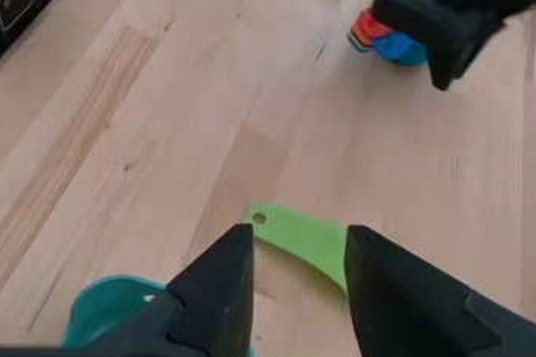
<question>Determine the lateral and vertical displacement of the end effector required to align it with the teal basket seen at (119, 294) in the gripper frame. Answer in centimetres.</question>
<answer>left 8.5 cm and down 11.9 cm</answer>
